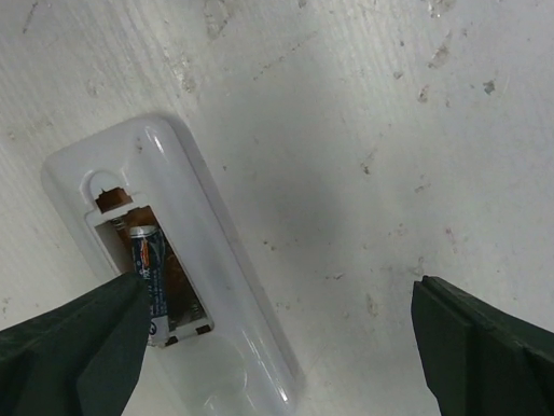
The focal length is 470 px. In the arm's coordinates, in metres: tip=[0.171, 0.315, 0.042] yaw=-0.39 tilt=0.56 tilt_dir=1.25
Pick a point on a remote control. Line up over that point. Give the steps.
Remote control: pixel (230, 277)
Spot straight below the gripper: (285, 246)
Offset right in the picture ≈ -0.019 m
Offset up in the picture ≈ -0.007 m
Picture right, in the arm's axes = (cos(yaw), sin(yaw)) = (cos(-0.39), sin(-0.39)) = (0.925, -0.380)
Picture up, in the arm's axes = (-sin(yaw), cos(yaw)) = (0.380, 0.925)
Move = offset right · picture right + offset up · picture up = -0.019 · (0.925, -0.380) + (-0.007) · (0.380, 0.925) = (-0.020, 0.001) m
Target = tip + move = (0.171, 0.315) + (-0.020, 0.001) = (0.151, 0.316) m
Distance to move = √((-0.020)² + 0.001²) = 0.02002 m
Lined up before moving (within 0.02 m)? 0.02002 ≥ 0.02, so no
